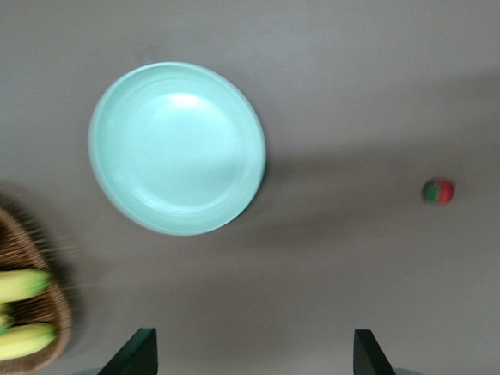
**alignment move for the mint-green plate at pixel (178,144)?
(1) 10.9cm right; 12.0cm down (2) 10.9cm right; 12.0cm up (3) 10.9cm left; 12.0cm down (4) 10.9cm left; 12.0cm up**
(4) 10.9cm left; 12.0cm up

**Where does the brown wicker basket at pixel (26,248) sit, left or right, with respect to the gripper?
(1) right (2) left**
(2) left

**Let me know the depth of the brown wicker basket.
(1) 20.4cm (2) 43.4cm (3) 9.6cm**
(2) 43.4cm

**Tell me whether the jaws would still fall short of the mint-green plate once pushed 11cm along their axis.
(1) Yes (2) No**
(1) Yes

